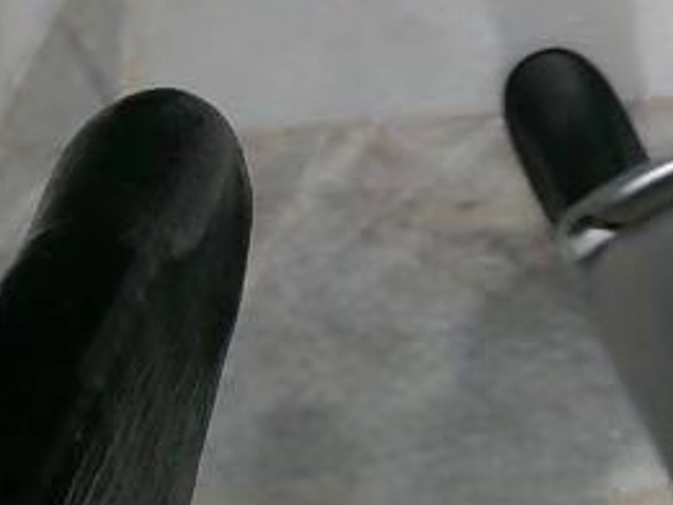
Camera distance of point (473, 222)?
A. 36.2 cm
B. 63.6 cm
B
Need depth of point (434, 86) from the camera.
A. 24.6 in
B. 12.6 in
A
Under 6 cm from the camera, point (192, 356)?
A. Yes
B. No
B
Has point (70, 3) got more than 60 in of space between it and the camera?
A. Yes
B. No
B
